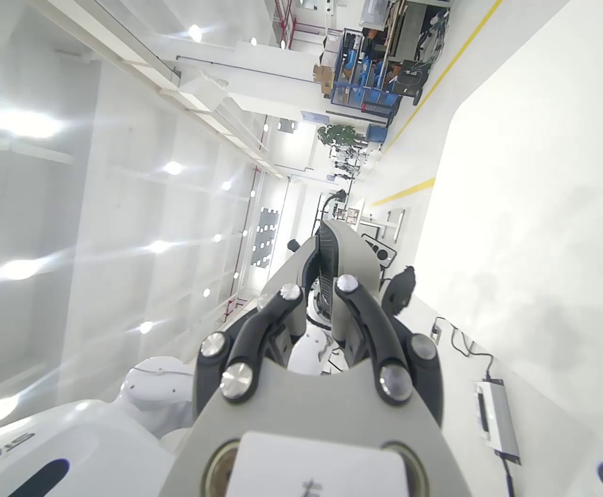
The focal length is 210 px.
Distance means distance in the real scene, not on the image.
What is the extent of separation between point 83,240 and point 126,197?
1.058 meters

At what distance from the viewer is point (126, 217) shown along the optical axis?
4466 millimetres

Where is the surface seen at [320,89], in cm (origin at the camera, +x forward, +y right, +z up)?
(484.0, 2.1, 331.7)

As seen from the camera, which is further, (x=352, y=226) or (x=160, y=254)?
(x=160, y=254)

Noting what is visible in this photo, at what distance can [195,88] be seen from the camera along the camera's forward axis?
4.579 meters

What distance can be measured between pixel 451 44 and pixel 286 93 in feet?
11.420

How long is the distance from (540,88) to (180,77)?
20.665 ft

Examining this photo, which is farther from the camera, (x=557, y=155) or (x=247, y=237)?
(x=247, y=237)

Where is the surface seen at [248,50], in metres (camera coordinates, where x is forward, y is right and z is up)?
(4.816, -1.632, 4.174)

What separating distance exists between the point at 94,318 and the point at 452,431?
608.8cm

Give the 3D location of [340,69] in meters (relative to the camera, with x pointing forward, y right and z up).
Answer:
(4.386, 0.433, 3.406)

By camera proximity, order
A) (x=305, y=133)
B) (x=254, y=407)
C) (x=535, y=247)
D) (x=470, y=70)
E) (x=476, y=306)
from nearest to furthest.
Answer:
1. (x=254, y=407)
2. (x=535, y=247)
3. (x=476, y=306)
4. (x=470, y=70)
5. (x=305, y=133)

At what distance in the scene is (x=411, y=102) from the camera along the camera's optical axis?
377.8 cm

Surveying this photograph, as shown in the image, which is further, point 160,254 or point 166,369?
point 160,254

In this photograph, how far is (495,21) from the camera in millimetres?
1760

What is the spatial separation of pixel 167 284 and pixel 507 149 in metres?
6.903

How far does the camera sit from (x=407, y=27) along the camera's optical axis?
3250 millimetres

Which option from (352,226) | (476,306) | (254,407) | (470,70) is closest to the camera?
(254,407)

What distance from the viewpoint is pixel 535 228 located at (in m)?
0.308

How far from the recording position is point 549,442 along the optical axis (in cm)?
75.6

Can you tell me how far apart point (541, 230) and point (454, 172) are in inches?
12.63

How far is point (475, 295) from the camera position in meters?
0.389

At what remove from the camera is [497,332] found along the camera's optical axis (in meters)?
0.329
